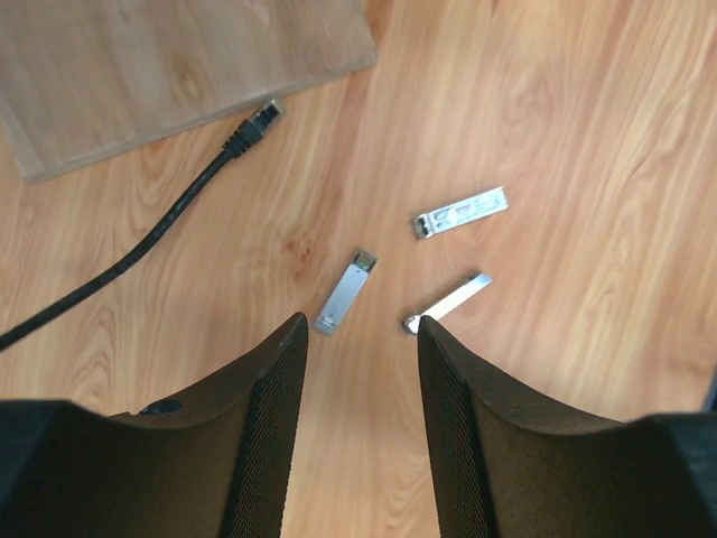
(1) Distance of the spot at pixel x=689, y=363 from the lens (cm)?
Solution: 27.3
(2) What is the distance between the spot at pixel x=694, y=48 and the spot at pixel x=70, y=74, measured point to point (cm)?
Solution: 36.7
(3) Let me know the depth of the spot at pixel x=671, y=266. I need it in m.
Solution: 0.268
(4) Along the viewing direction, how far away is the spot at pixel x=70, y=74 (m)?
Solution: 0.251
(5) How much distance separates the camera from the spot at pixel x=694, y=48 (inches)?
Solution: 10.1
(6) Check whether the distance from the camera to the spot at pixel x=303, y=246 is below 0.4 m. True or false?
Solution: true
